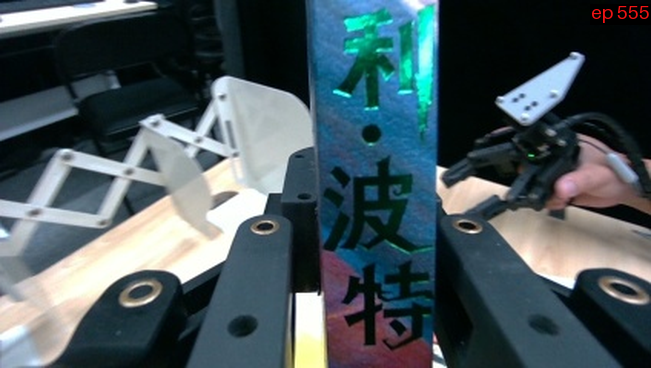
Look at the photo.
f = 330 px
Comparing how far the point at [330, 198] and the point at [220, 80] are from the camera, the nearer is the point at [330, 198].
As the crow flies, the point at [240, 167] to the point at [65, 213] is 21 cm.
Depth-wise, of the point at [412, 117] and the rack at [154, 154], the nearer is the point at [412, 117].
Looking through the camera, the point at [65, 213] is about 33 cm away.
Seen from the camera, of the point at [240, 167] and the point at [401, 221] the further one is the point at [240, 167].
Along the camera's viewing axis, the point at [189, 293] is 7 cm out.
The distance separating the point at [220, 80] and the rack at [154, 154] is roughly 11 cm.
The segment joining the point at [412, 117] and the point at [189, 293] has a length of 6 cm.
